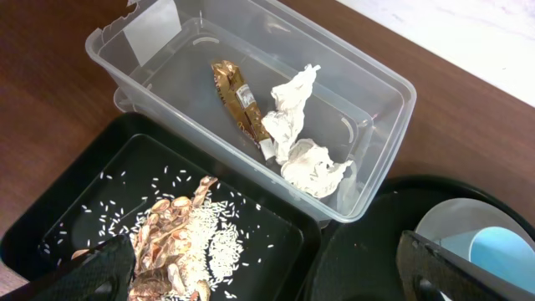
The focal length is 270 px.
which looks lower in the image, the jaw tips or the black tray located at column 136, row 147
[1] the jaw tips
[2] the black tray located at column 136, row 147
1
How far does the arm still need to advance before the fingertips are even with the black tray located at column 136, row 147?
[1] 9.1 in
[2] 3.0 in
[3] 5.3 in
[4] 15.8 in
1
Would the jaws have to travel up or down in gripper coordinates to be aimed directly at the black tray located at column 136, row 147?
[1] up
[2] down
2
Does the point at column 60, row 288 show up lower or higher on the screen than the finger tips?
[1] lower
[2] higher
1
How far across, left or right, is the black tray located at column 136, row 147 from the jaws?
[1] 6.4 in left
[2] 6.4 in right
1
